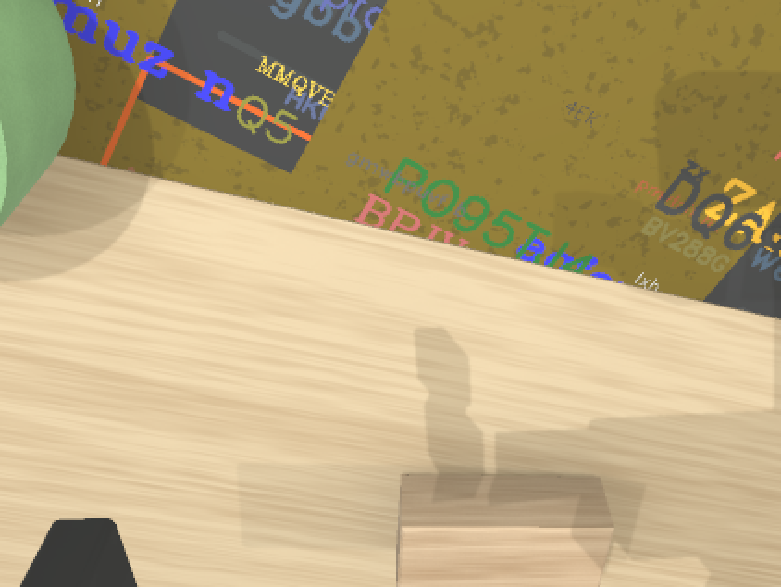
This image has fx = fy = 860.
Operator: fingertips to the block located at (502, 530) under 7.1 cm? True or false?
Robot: false
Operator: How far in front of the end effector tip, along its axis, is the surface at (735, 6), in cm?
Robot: 14.8 cm
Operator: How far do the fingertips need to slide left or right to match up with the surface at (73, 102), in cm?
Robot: 11.0 cm to the left
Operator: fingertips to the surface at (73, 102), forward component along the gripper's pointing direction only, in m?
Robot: 0.135 m
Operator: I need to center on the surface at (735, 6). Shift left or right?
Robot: right
